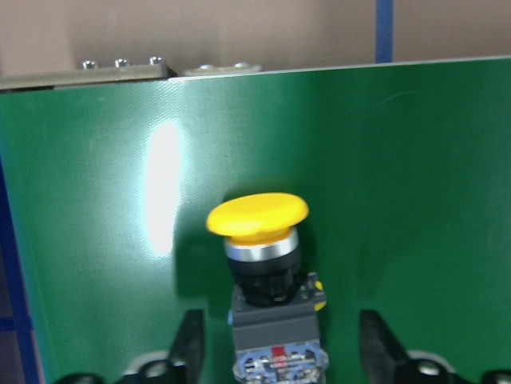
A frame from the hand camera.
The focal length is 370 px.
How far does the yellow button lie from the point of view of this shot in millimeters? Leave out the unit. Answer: 145
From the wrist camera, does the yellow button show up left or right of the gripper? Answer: left
